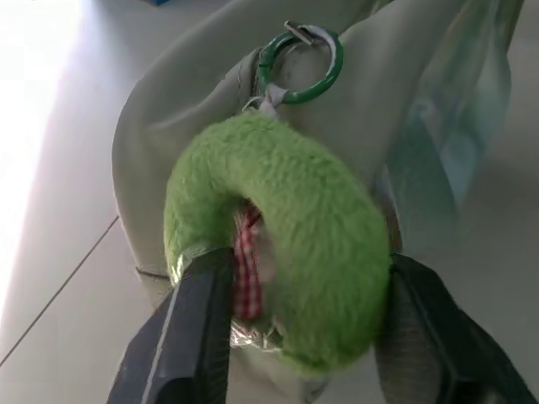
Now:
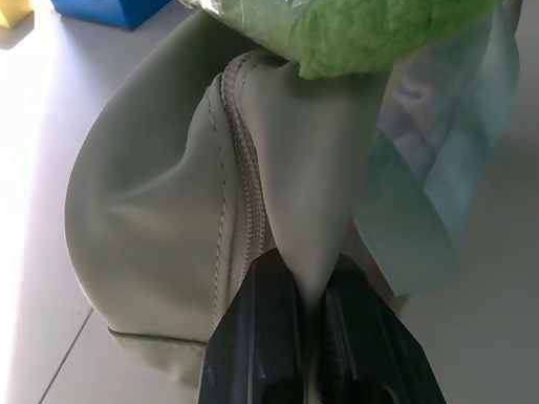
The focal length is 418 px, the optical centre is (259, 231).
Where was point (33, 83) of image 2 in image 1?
[55, 35]
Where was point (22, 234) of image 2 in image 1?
[31, 171]
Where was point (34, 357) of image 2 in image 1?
[31, 280]
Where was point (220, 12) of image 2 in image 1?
moved
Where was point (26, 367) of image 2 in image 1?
[23, 289]
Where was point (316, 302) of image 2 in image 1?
moved
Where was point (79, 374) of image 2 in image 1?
[73, 300]
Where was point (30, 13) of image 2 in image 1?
out of view
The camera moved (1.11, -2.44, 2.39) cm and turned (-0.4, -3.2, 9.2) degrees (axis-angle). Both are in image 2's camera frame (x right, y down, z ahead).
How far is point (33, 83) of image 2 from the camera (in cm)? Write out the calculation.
Same point in image 1: (55, 35)
Lens distortion: small
Without the rotation = (55, 35) rotated by (0.4, 3.2, -9.2) degrees = (55, 69)
Disparity in x = 55 − 33 = 22 px
Pixels from centre = 55 − 259 = -204 px
Depth = (focal length × move right − pixels from centre × move ahead) / disparity = (418 × 1.11 − (-204) × 2.39) / 22 = (463.98 − (-487.56)) / 22 = 951.54 / 22 = 43.3 cm
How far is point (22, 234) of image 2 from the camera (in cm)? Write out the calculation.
Same point in image 1: (31, 171)
Lens distortion: small
Without the rotation = (31, 171) rotated by (0.4, 3.2, -9.2) degrees = (54, 204)
Disparity in x = 54 − 22 = 32 px
Pixels from centre = 54 − 259 = -205 px
Depth = (focal length × move right − pixels from centre × move ahead) / disparity = (418 × 1.11 − (-205) × 2.39) / 32 = (463.98 − (-489.95)) / 32 = 953.93 / 32 = 29.8 cm
